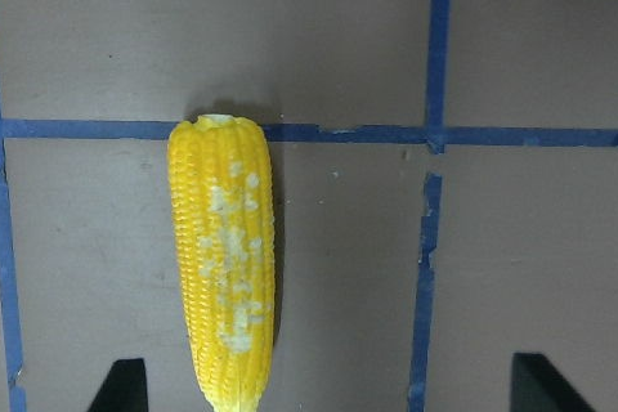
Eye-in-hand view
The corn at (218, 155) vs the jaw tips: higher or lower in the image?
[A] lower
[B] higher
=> B
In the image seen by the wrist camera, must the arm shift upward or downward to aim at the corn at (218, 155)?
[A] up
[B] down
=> A
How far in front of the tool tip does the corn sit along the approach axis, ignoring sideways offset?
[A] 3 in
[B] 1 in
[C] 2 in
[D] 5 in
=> D
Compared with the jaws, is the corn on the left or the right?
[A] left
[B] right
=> A
